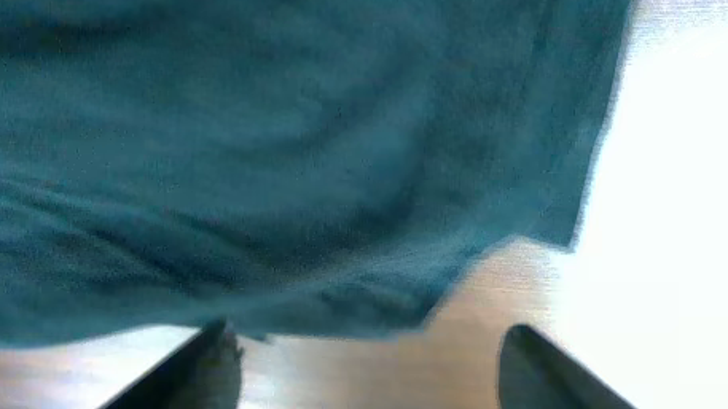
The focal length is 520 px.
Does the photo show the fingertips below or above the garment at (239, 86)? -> below
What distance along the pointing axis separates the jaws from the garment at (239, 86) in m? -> 0.122 meters
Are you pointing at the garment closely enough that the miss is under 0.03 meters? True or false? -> false
